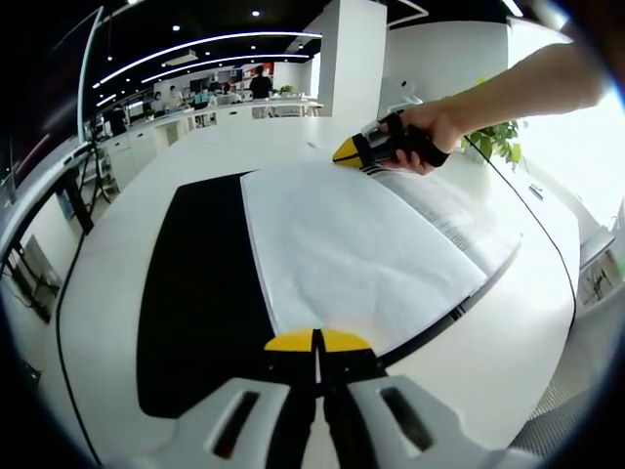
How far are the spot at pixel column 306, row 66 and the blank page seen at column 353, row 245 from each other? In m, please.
Around 7.57 m, point to point.
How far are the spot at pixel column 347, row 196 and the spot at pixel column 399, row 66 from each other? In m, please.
Around 3.71 m, point to point.
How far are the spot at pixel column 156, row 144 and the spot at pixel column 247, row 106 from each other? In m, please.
Around 1.12 m, point to point.
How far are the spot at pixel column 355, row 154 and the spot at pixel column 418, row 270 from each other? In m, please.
Around 0.22 m, point to point.
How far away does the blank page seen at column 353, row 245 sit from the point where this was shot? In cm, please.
The camera is 18 cm from the blank page seen at column 353, row 245.
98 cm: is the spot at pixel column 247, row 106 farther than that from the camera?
Yes
